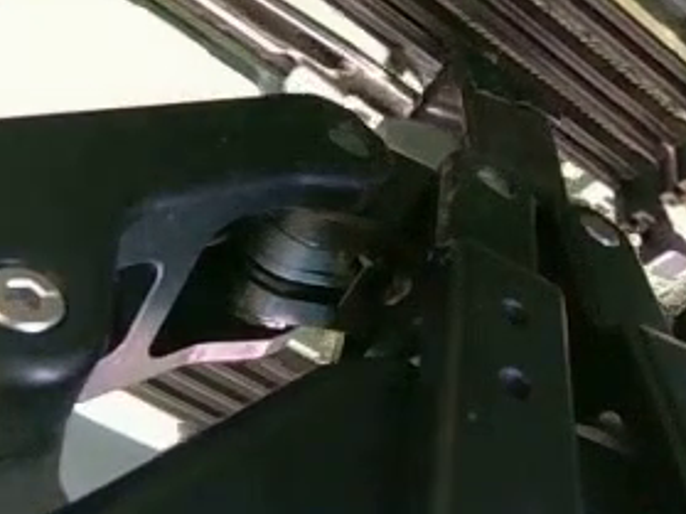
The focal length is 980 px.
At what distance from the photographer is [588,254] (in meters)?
0.115

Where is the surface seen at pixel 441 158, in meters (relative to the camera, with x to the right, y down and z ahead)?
(0.013, -0.013, 0.126)

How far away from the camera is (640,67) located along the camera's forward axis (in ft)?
0.496

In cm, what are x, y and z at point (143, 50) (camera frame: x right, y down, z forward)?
(-3.2, -3.4, 15.9)

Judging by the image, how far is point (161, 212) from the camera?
0.295 feet

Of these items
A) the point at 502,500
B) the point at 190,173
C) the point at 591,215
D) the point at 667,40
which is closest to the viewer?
the point at 502,500

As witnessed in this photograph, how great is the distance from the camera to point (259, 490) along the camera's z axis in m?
0.072

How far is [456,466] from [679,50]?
0.323 ft

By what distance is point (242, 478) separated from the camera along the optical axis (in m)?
0.072

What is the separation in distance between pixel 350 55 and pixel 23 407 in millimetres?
102

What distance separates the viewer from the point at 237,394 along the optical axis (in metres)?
0.236

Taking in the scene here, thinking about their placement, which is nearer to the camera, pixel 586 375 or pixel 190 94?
pixel 586 375

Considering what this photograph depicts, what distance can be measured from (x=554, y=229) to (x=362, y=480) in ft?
0.176

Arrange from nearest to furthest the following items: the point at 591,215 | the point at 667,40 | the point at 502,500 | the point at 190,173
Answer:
the point at 502,500
the point at 190,173
the point at 591,215
the point at 667,40

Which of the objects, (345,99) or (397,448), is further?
(345,99)

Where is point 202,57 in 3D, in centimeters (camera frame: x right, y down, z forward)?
(-2.3, -3.3, 15.9)

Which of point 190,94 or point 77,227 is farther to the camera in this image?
point 190,94

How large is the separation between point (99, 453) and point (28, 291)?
0.180 metres

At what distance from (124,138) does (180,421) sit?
169 mm

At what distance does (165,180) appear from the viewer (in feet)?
0.299

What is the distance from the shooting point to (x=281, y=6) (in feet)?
0.507

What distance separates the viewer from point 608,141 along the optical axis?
0.164 m

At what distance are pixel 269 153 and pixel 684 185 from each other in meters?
0.082
